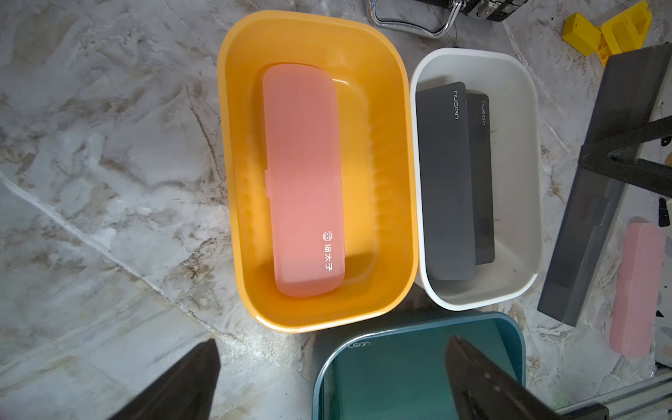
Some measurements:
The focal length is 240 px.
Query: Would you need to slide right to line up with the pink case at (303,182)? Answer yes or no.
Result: no
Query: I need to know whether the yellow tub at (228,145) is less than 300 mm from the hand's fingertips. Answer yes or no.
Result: yes
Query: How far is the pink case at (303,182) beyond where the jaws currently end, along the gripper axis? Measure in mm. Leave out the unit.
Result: 162
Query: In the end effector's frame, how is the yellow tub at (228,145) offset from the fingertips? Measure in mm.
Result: left 79 / up 54 / forward 121
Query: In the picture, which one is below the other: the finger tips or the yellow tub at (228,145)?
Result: the finger tips
